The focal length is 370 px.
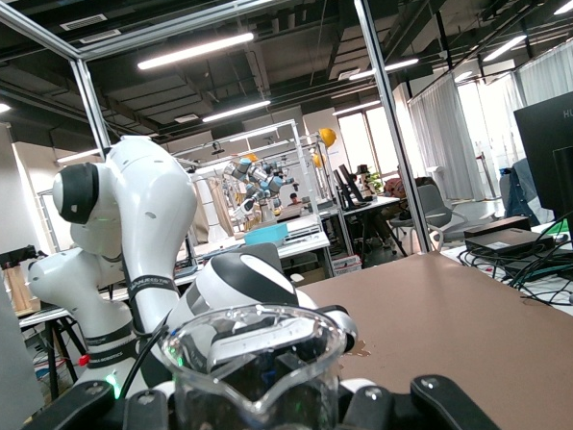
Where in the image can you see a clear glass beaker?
(257, 374)

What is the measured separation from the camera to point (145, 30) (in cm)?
147.9

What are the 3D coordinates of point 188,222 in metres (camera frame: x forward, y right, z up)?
(0.536, -0.139, -0.011)

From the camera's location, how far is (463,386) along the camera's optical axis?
60.5 centimetres

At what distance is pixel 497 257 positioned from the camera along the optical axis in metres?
1.099

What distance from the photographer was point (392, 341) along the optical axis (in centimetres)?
83.5

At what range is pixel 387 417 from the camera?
98 mm

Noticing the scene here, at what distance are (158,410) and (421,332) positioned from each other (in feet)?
2.751

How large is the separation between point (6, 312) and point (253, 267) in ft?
5.766

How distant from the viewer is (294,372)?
10.8cm

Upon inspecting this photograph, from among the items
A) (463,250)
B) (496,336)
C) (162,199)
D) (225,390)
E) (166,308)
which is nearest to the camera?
(225,390)

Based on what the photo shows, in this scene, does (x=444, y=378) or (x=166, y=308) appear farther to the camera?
(x=166, y=308)

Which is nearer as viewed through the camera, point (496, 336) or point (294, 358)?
point (294, 358)

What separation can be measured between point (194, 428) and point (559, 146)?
113.3 cm

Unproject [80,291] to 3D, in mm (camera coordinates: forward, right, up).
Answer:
(812, -448, -167)

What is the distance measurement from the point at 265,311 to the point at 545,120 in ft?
3.646

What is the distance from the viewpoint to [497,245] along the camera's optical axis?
1177 mm

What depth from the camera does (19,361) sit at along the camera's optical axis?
5.314ft
